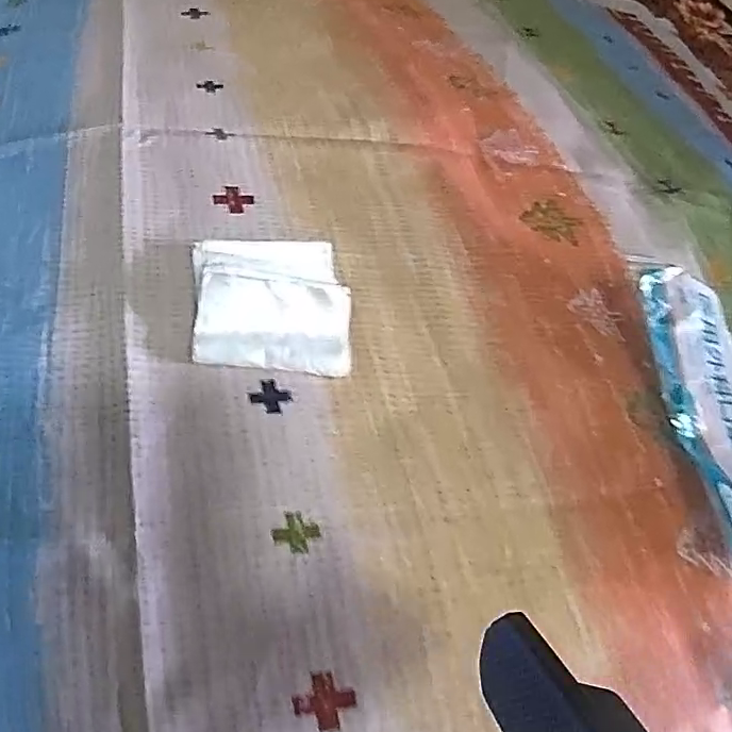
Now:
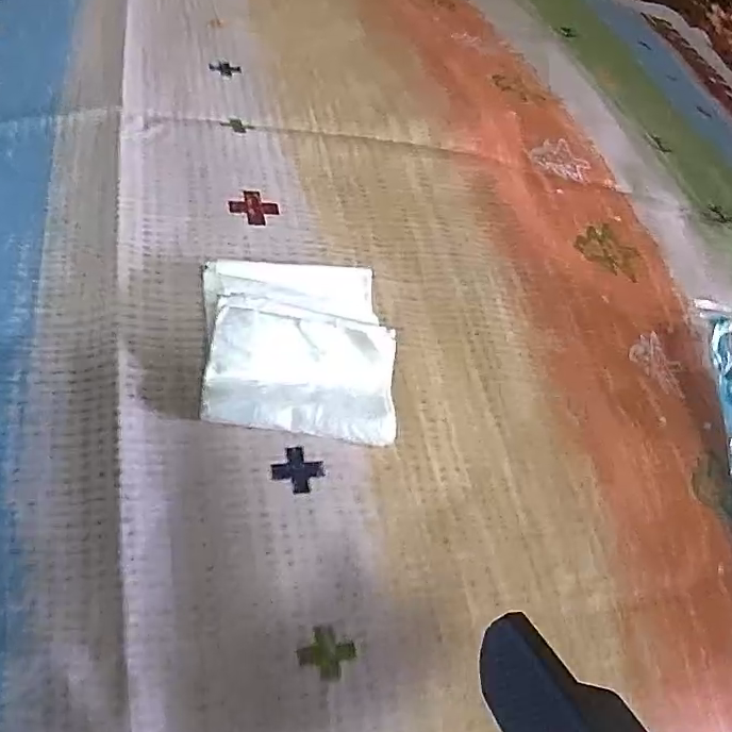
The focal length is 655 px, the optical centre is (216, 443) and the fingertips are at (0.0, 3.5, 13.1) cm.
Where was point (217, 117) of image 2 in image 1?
[202, 127]
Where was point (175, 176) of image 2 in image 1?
[167, 177]
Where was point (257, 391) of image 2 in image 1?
[236, 337]
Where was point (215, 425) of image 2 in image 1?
[204, 365]
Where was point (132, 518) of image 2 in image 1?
[138, 435]
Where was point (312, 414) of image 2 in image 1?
[280, 354]
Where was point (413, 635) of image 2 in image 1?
[368, 521]
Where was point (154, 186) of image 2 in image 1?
[151, 186]
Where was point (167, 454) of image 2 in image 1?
[165, 388]
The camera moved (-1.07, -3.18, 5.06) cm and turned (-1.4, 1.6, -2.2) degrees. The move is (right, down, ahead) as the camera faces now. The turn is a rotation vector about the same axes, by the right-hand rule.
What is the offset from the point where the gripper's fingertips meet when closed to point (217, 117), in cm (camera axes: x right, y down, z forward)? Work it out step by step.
In image 1: (202, 127)
Lens distortion: noticeable, but triangulation still works here
With the camera's turn undone = (202, 127) rotated by (1.4, -1.6, 2.2) degrees = (196, 106)
Disparity in x = 196 - 217 = -21 px
Pixels from centre = 196 - 216 = -20 px
Depth = (focal length * move right - pixels from centre * move ahead) / disparity = (655 * (-1.07) - (-20) * 5.06) / (-21) = (-700.85 - (-101.2)) / (-21) = -599.65 / (-21) = 28.6 cm
Right of the camera ≈ 0.1 cm
Down from the camera ≈ -15.6 cm
Offset = (right, down, depth) - fingertips = (0.1, -15.6, 28.6) - (0.0, 3.5, 13.1) = (0.1, -19.1, 15.5) cm
Is that point where the fingertips would close? no
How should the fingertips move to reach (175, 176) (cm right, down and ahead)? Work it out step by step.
In image 1: (167, 177)
Lens distortion: too large to triangulate
Estimated depth ≈ 25.9 cm
Right of the camera ≈ -1.7 cm
Down from the camera ≈ -11.3 cm
Offset = (right, down, depth) - fingertips = (-1.7, -11.3, 25.9) - (0.0, 3.5, 13.1) = (-1.7, -14.8, 12.8) cm
Is that point where the fingertips would close? no
